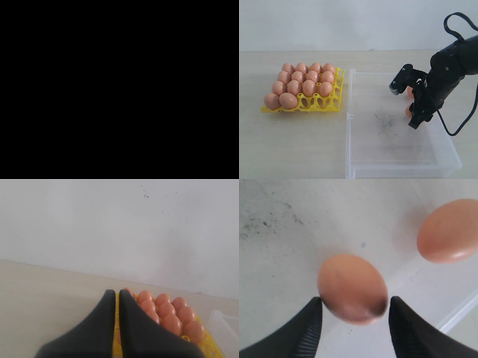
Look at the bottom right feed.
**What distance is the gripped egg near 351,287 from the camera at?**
approximately 10.5 centimetres

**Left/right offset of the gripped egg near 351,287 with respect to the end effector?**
0.3 centimetres to the left

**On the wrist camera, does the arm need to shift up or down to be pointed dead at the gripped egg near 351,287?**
up

